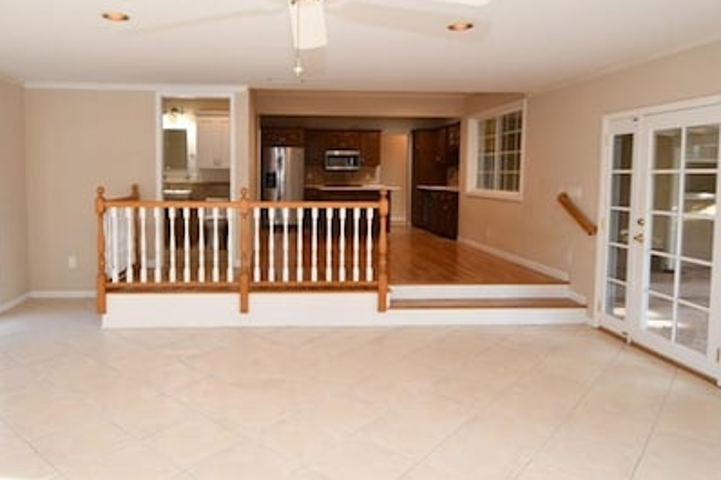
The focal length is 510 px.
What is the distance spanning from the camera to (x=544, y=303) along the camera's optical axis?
17.5ft

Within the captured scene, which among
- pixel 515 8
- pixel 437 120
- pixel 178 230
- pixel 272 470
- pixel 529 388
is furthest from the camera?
pixel 437 120

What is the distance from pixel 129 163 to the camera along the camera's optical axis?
18.3 ft

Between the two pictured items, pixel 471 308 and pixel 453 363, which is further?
pixel 471 308

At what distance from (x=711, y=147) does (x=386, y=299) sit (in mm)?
2768

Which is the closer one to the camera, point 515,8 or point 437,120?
point 515,8

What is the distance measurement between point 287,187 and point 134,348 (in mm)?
5504

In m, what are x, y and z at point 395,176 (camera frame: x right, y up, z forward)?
(0.74, 1.44, 11.53)

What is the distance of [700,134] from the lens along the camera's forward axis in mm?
3951

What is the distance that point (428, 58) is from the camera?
4.35 m

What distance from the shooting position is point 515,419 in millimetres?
3214

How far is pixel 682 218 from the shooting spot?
412 cm

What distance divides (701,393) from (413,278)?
8.63 feet

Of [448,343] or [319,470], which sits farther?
[448,343]

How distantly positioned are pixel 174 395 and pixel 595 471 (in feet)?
8.01

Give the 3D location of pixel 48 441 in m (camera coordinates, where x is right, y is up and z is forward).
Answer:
(-1.70, -1.09, 2.68)

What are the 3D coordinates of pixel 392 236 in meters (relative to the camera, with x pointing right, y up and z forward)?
(0.52, 0.08, 9.18)

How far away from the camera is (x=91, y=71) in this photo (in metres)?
4.73

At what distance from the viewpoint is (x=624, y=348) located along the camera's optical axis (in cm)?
457

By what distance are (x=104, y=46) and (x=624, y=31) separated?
379 cm

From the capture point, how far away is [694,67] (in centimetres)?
390

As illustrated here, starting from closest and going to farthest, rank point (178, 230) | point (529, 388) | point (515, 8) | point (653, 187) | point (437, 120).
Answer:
point (515, 8) < point (529, 388) < point (653, 187) < point (178, 230) < point (437, 120)

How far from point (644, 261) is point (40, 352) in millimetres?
4995
